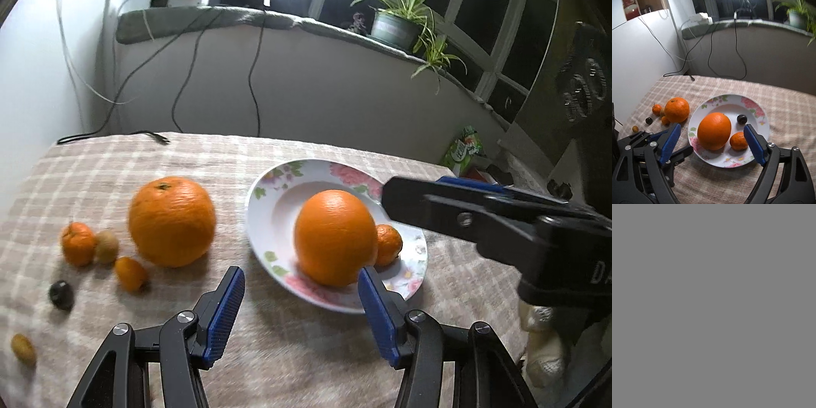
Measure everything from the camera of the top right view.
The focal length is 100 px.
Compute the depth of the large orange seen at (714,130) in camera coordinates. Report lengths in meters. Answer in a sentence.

Along the camera's viewing axis, the large orange seen at (714,130) is 0.162 m out.

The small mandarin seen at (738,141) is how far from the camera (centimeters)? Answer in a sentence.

The small mandarin seen at (738,141) has a depth from the camera of 16.4 cm.

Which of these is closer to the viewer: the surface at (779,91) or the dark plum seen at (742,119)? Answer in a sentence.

Of the dark plum seen at (742,119) and the surface at (779,91), the one nearer the lens is the dark plum seen at (742,119).

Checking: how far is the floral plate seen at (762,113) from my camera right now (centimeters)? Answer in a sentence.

The floral plate seen at (762,113) lies at roughly 20.1 cm from the camera.

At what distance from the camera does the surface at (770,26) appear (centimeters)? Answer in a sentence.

From where the picture was taken, the surface at (770,26) is about 30.0 cm away.

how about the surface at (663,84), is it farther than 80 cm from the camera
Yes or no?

no

